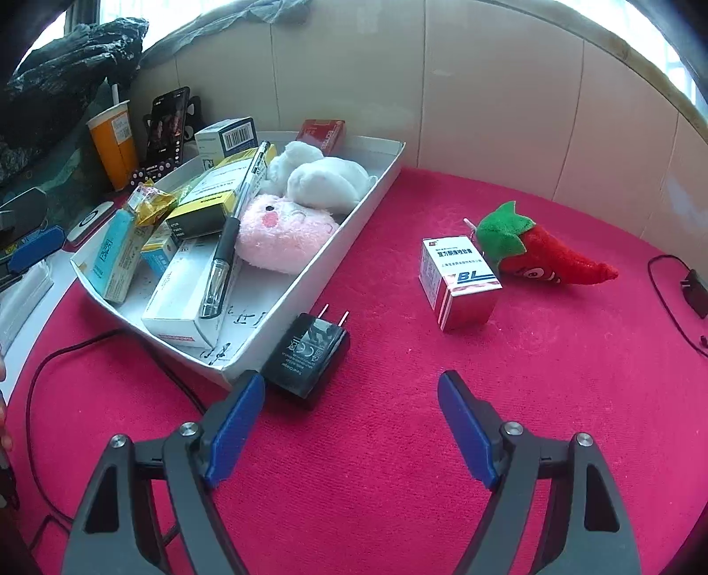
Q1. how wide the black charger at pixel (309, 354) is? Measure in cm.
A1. Approximately 3.1 cm.

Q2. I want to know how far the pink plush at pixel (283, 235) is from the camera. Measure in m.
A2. Approximately 0.153 m.

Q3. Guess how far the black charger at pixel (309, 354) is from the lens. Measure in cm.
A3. About 12.8 cm from the camera.

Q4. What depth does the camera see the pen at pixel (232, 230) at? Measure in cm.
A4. It's 15.1 cm away.

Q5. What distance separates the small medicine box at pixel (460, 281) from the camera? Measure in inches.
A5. The camera is 5.4 in from the small medicine box at pixel (460, 281).

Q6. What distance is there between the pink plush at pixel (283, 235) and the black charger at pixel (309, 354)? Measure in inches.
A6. Best guess: 2.8 in.

